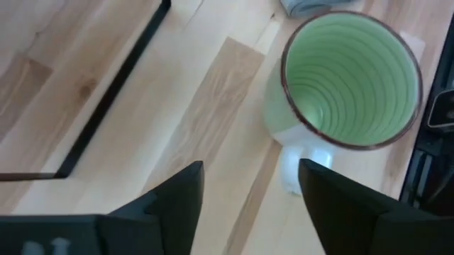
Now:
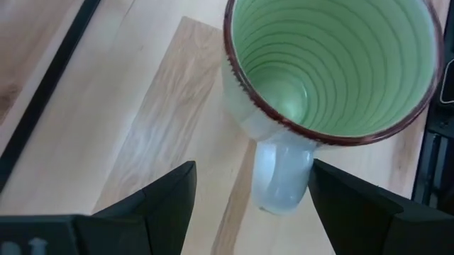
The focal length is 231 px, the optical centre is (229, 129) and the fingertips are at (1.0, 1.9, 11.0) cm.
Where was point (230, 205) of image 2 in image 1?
[250, 196]
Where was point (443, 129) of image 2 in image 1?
[429, 148]
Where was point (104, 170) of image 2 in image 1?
[156, 153]
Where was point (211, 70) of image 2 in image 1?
[246, 81]
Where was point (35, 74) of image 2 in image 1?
[109, 71]
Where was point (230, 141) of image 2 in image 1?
[257, 140]
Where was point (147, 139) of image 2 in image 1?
[192, 131]
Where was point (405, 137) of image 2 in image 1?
[397, 151]
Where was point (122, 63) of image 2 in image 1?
[176, 71]
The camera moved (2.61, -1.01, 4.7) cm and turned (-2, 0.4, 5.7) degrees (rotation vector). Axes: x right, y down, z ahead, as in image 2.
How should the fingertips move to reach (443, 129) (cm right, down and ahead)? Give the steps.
Same point in image 1: (429, 148)
Lens distortion: small
With the camera's turn undone = (429, 148) rotated by (2, -0.4, -5.7) degrees = (427, 120)
Shift in x = 427 - 443 = -16 px
Pixels from centre = 427 - 229 = 198 px
Depth = (focal length × move right - pixels from centre × move ahead) / shift = (231 × 2.61 - 198 × 4.7) / (-16) = (602.91 - 930.6) / (-16) = -327.69 / (-16) = 20.5 cm
Right of the camera ≈ 19.3 cm
Down from the camera ≈ 0.0 cm
From the fingertips = (right, down, depth) - fingertips = (19.3, 0.0, 20.5) - (1.0, 1.9, 11.0) = (18.3, -1.9, 9.5) cm
Would the fingertips close on that exact spot? no
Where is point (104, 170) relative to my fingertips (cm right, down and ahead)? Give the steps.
Same point in image 1: (156, 153)
Lens distortion: small
With the camera's turn undone = (156, 153) rotated by (2, -0.4, -5.7) degrees = (157, 152)
Shift in x = 157 - 104 = 53 px
Pixels from centre = 157 - 229 = -72 px
Depth = (focal length × move right - pixels from centre × move ahead) / shift = (231 × 2.61 - (-72) × 4.7) / 53 = (602.91 - (-338.4)) / 53 = 941.31 / 53 = 17.8 cm
Right of the camera = (x - centre x) × depth / focal length = (104 - 229) × 17.8 / 231 = -9.6 cm
Down from the camera = (y - centre y) × depth / focal length = (170 - 129) × 17.8 / 231 = 3.2 cm
From the fingertips = (right, down, depth) - fingertips = (-9.6, 3.2, 17.8) - (1.0, 1.9, 11.0) = (-10.6, 1.3, 6.8) cm
Would the fingertips close on that exact spot? no
